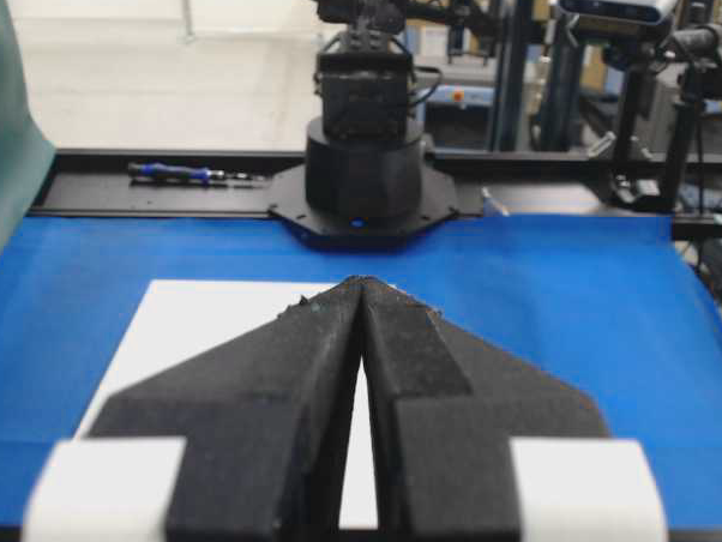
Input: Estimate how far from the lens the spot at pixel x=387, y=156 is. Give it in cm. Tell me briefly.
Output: From the viewpoint of this photo, the spot at pixel x=387, y=156 is 75.0 centimetres away.
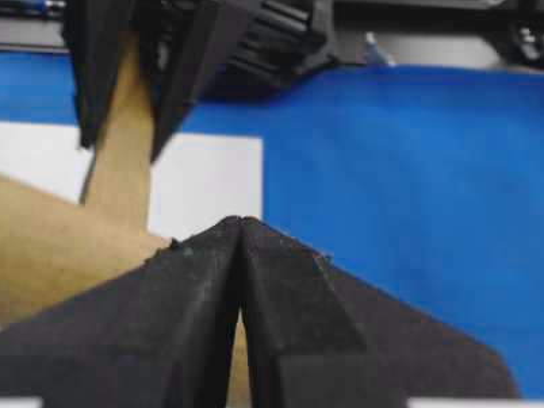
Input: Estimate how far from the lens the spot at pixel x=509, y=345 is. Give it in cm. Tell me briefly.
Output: From the viewpoint of this photo, the spot at pixel x=509, y=345 is 52.2 centimetres away.
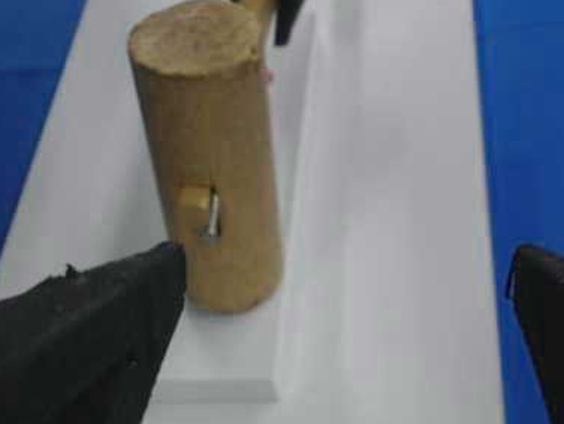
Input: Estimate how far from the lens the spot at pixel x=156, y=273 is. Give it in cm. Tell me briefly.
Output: From the viewpoint of this photo, the spot at pixel x=156, y=273 is 15.0 centimetres away.
